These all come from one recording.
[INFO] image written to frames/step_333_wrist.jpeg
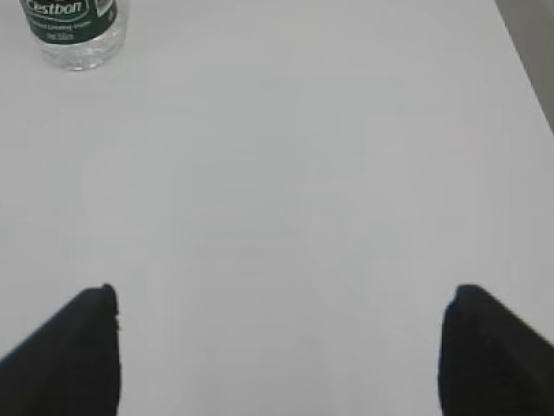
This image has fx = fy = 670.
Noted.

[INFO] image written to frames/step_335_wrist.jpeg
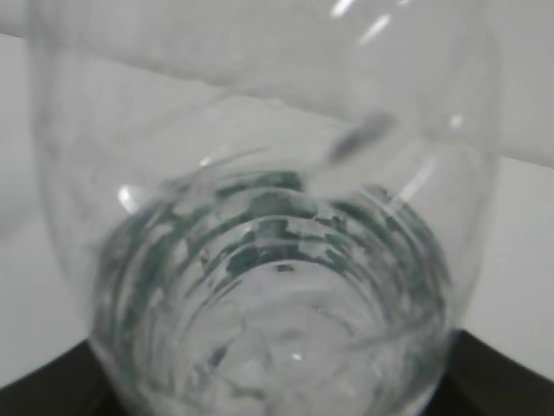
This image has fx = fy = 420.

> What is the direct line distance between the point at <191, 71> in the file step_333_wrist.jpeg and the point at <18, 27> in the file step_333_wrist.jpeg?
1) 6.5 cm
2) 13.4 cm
2
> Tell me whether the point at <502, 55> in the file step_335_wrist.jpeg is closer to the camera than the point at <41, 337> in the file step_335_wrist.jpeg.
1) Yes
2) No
2
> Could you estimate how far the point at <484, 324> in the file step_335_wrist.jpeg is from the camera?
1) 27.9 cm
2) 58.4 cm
1
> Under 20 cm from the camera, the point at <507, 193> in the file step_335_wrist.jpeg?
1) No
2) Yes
1
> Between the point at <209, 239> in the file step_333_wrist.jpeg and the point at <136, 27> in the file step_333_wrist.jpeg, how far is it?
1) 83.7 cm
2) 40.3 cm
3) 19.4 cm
3
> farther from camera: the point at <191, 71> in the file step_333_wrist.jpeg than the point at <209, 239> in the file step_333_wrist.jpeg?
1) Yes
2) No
1
